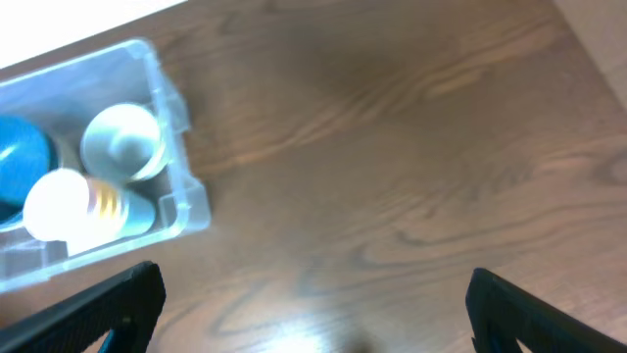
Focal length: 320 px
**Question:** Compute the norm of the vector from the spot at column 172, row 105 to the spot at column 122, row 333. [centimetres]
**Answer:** The distance is about 48 centimetres.

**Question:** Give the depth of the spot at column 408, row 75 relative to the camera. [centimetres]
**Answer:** Roughly 53 centimetres.

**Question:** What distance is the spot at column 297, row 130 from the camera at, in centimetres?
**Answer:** I'd say 52 centimetres.

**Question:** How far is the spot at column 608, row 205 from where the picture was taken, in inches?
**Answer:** Around 18 inches.

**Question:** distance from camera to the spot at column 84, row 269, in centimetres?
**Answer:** The depth is 50 centimetres.

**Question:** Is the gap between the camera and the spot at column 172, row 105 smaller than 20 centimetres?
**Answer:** no

